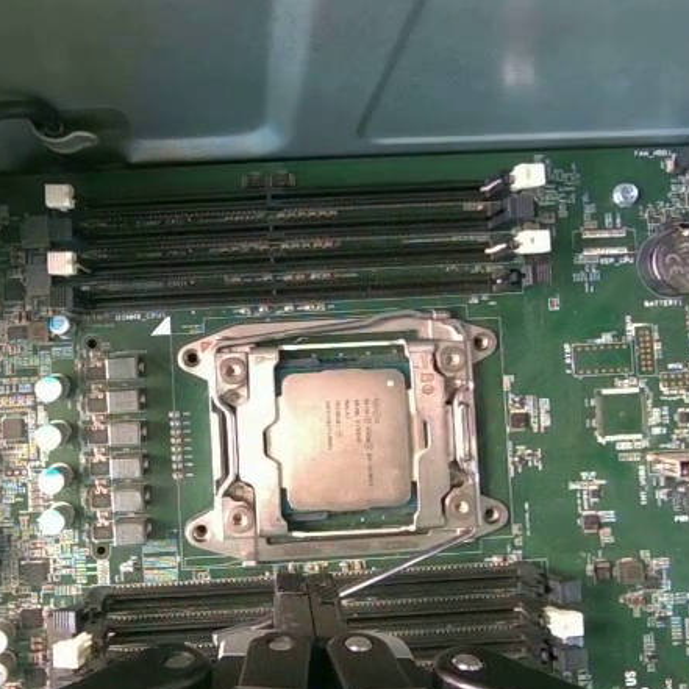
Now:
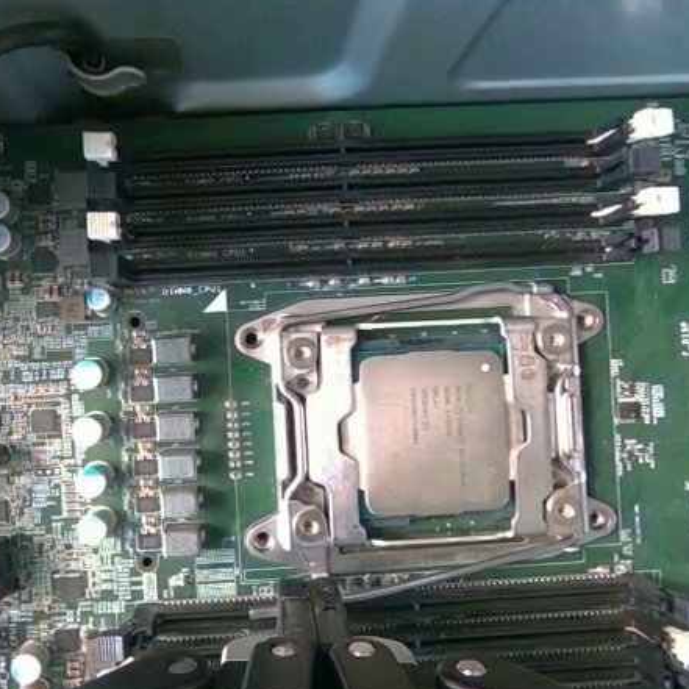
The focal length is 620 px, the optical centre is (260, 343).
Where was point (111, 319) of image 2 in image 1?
[72, 341]
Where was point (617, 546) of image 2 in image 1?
[510, 538]
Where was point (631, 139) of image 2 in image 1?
[513, 189]
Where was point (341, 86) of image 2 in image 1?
[266, 143]
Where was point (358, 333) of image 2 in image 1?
[281, 353]
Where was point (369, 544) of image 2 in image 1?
[291, 535]
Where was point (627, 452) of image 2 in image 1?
[518, 456]
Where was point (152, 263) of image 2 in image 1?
[107, 293]
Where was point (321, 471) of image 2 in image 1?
[249, 472]
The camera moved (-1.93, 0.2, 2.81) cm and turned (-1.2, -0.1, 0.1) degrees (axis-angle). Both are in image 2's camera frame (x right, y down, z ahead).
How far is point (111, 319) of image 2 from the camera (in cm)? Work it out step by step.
In image 1: (72, 341)
Lens distortion: small
Without the rotation = (72, 341) rotated by (1.2, 0.1, -0.1) degrees = (73, 328)
Disparity in x = 73 - 111 = -38 px
Pixels from centre = 73 - 260 = -187 px
Depth = (focal length * move right - pixels from centre * move ahead) / disparity = (620 * (-1.93) - (-187) * 2.81) / (-38) = (-1196.6 - (-525.47)) / (-38) = -671.13 / (-38) = 17.7 cm
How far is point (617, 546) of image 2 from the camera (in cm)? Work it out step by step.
In image 1: (510, 538)
Lens distortion: small
Without the rotation = (510, 538) rotated by (1.2, 0.1, -0.1) degrees = (510, 524)
Disparity in x = 510 - 617 = -107 px
Pixels from centre = 510 - 260 = 250 px
Depth = (focal length * move right - pixels from centre * move ahead) / disparity = (620 * (-1.93) - 250 * 2.81) / (-107) = (-1196.6 - 702.5) / (-107) = -1899.1 / (-107) = 17.7 cm
